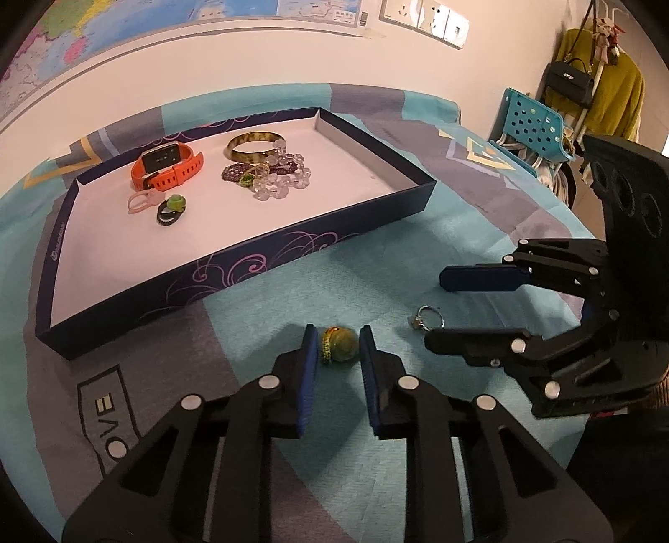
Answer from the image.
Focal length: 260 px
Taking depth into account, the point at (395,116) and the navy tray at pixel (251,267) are 45 centimeters apart.
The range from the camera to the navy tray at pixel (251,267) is 14 centimeters.
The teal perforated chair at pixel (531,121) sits 54 centimeters from the camera.
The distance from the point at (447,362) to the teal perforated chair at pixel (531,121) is 87 centimeters.
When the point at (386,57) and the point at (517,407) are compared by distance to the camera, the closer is the point at (517,407).
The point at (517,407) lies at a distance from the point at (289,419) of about 14 centimeters.
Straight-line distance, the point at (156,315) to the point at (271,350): 7 centimeters.
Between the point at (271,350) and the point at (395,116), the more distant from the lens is the point at (395,116).
